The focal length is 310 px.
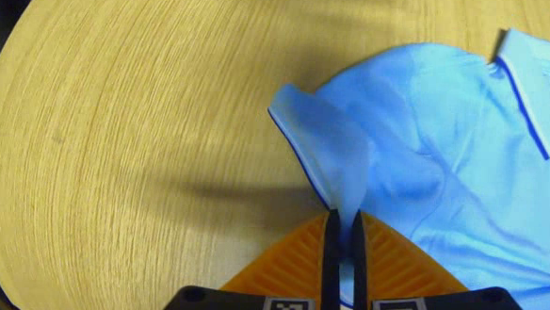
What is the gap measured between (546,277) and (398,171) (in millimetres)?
176

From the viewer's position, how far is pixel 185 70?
212mm

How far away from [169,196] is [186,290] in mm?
122

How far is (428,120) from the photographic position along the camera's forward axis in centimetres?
18.8

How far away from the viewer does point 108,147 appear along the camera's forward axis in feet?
0.687

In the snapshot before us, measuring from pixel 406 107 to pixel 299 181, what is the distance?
92 millimetres

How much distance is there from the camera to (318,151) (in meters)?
0.182

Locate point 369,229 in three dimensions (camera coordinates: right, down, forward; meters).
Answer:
(0.041, 0.041, 0.131)

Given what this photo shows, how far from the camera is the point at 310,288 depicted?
0.306 ft

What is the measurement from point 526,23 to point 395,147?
21.4cm

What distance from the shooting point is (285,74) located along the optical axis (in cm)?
20.4

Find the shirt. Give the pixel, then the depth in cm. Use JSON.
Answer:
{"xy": [487, 170], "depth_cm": 17.7}

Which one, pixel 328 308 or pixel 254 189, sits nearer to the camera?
pixel 328 308

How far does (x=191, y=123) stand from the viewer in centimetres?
20.6

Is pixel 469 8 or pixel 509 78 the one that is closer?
pixel 509 78

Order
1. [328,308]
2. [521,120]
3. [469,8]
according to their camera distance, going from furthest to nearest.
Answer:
[469,8]
[521,120]
[328,308]

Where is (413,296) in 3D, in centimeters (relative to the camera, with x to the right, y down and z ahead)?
(4.0, 5.5, 8.1)

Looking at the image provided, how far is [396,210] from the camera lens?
182mm
